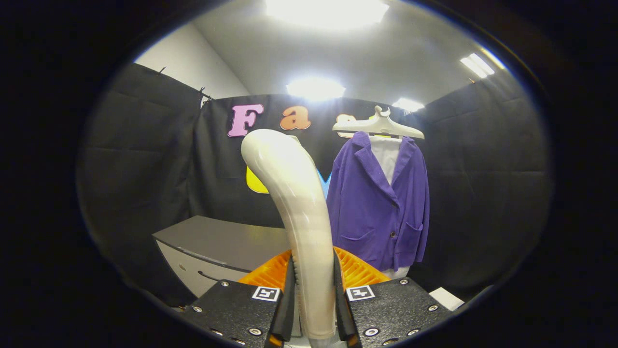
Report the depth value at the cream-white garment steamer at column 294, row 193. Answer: Approx. 11.4 cm
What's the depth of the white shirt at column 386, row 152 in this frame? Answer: Approx. 53.5 cm
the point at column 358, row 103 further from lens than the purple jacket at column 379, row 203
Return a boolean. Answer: True
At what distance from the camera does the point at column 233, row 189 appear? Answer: Approx. 90.3 cm
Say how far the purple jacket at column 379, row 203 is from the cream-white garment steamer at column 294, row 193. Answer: Approx. 47.9 cm
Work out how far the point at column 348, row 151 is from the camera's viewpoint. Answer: Approx. 53.5 cm
